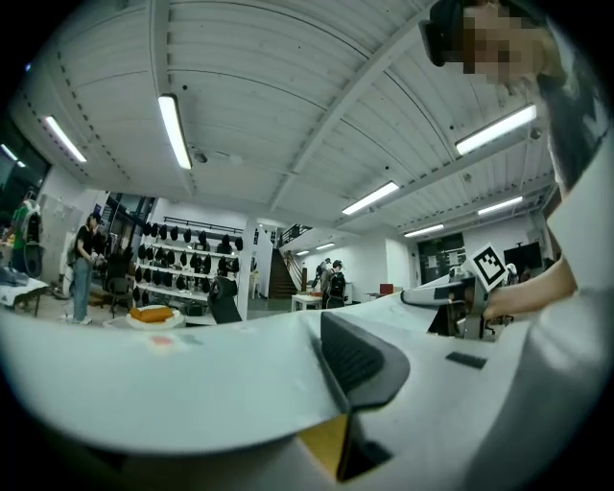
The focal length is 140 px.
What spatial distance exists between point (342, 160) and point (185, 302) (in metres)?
3.92

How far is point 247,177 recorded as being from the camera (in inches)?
100.20

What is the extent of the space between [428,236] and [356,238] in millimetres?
2846

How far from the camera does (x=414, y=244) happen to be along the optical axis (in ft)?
16.47

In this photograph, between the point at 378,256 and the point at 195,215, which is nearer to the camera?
the point at 378,256

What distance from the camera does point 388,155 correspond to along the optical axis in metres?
1.80

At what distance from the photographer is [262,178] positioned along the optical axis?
2582 mm

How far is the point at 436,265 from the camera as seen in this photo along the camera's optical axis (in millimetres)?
4399

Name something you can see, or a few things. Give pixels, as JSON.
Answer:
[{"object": "cloth", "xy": [174, 375]}]

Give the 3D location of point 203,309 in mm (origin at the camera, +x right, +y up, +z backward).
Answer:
(-2086, -1328, -2426)

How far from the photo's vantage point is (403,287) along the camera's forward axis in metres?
4.09

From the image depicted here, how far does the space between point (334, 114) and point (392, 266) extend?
421.0 cm

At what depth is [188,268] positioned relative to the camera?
2144 mm

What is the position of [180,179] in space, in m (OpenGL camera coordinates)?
(-2.632, 1.350, -2.307)

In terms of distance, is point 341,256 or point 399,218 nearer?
point 399,218

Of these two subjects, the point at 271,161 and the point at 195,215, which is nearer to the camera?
the point at 271,161

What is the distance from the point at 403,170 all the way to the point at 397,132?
798 mm

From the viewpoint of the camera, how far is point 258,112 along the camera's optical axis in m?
1.31
